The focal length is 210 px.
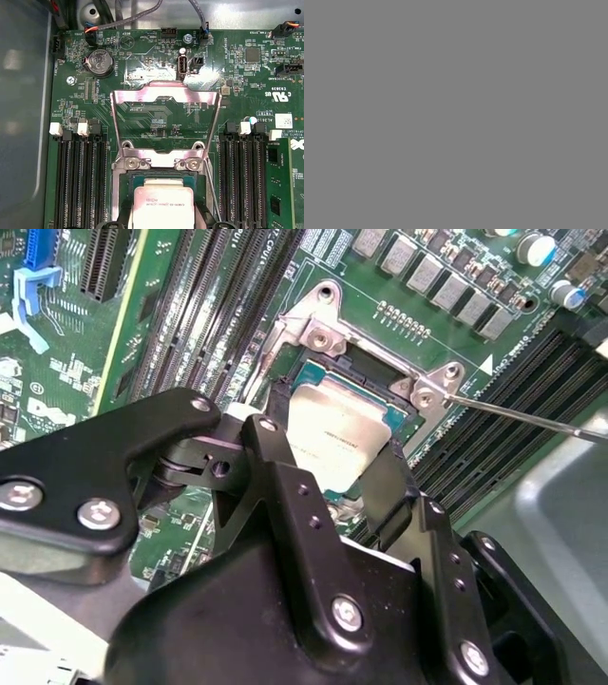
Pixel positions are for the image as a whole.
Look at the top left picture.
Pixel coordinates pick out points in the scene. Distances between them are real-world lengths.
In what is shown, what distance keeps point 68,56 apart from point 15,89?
56mm

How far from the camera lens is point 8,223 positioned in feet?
0.414

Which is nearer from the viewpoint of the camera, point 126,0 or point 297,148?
point 297,148

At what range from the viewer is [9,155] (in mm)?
127

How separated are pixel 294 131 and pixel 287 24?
79 mm

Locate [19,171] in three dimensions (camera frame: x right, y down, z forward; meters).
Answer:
(-0.087, 0.037, 0.137)

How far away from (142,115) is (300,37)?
0.143m

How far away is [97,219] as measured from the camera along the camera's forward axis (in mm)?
157

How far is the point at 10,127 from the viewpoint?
12.8 centimetres

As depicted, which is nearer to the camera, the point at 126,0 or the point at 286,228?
the point at 286,228

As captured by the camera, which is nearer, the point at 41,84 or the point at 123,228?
the point at 123,228

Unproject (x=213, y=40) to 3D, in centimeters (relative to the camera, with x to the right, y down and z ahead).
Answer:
(5.0, -6.0, 17.4)

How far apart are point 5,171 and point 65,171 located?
0.145 feet

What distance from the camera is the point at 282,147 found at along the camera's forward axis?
136 millimetres

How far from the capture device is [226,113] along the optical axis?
0.166 metres

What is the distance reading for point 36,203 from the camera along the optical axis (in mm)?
154

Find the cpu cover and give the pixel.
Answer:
(164, 95)

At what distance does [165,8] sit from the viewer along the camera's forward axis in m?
0.194
